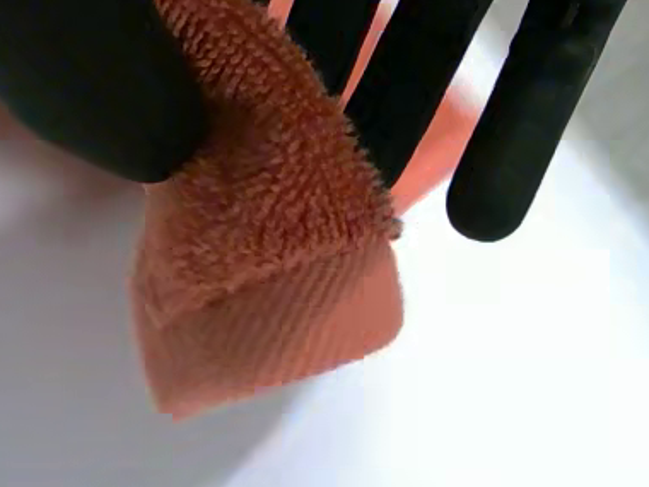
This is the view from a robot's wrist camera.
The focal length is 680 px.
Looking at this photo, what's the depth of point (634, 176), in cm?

About 58 cm

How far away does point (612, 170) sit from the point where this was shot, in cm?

About 58 cm

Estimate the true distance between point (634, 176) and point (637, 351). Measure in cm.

About 21 cm

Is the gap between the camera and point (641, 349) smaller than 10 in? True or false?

False

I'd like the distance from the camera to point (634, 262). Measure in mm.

About 504 mm

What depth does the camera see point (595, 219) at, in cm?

About 50 cm

